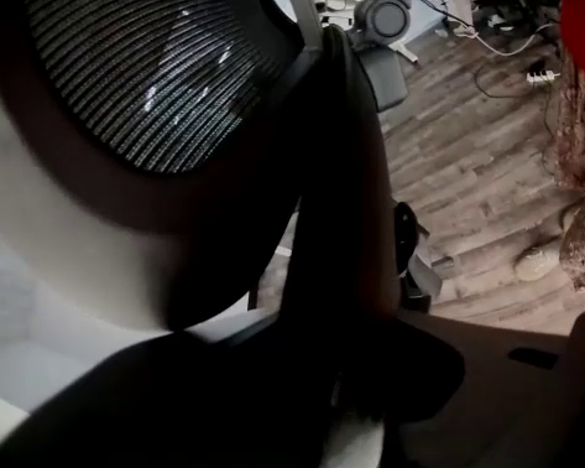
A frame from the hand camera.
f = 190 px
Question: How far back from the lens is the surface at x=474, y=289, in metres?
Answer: roughly 0.573 m

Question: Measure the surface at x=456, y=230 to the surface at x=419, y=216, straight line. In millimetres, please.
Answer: roughly 228 mm

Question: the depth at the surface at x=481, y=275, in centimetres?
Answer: roughly 55.9 cm

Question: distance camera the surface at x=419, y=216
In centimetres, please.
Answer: roughly 88.8 cm

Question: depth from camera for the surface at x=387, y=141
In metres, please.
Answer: roughly 1.222 m

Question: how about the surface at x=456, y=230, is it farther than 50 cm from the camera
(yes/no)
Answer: yes

